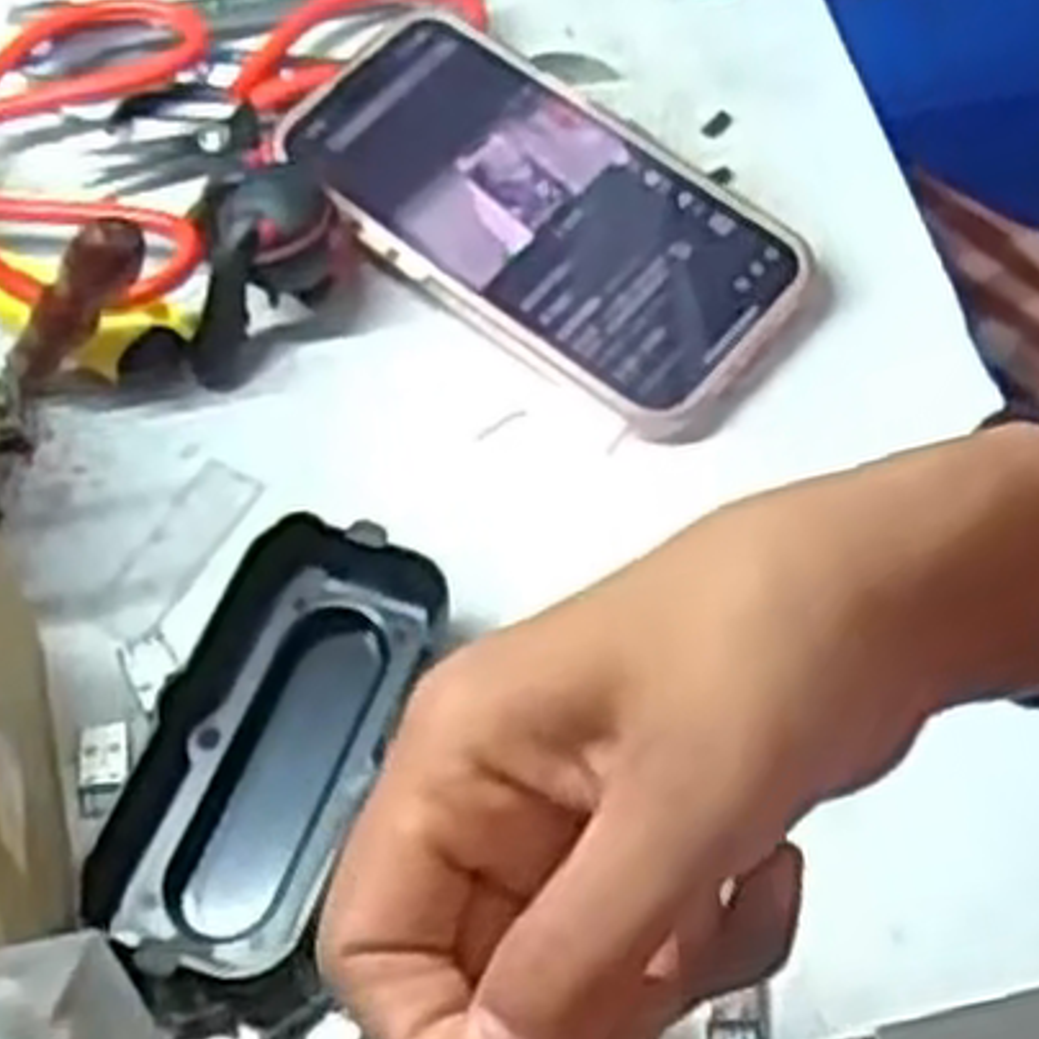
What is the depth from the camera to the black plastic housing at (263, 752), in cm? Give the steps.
Edges: (360, 530), (161, 981)
Real size across the line of sight ≈ 11.5 cm
Apparent size = √((360 − 161)² + (981 − 530)²) = 493 px
Focal length ≈ 1890 px
Depth = focal length × real size ÷ apparent size = 1890 × 11.5 ÷ 493 = 44.1 cm
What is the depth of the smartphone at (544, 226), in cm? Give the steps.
Edges: (333, 78), (758, 363)
Real size across the line of sight ≈ 14.6 cm
Apparent size = √((758 − 333)² + (363 − 78)²) = 512 px
Depth = focal length × real size ÷ apparent size = 1890 × 14.6 ÷ 512 = 53.9 cm
